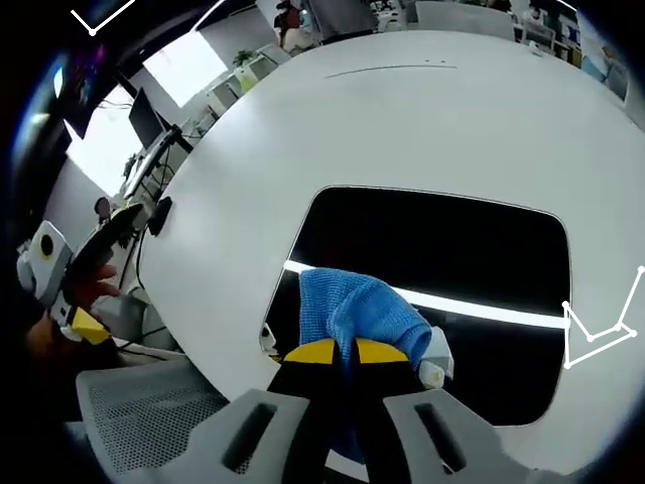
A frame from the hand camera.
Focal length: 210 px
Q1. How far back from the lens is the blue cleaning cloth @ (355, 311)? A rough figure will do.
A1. 114 mm

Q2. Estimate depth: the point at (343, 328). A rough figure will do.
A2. 107 mm

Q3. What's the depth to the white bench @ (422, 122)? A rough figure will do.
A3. 201 mm

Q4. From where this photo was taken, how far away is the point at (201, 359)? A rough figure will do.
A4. 176 mm

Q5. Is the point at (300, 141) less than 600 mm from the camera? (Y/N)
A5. Y

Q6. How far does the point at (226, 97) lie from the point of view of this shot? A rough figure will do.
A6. 3147 mm

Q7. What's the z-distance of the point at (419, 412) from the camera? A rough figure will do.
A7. 51 mm

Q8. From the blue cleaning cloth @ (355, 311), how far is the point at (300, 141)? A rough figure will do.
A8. 243 mm

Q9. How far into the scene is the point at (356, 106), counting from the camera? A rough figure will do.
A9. 263 mm

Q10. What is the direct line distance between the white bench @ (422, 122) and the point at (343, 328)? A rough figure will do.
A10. 232 mm

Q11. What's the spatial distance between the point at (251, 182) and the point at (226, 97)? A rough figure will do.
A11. 4621 mm

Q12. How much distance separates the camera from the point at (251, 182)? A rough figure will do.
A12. 268 mm

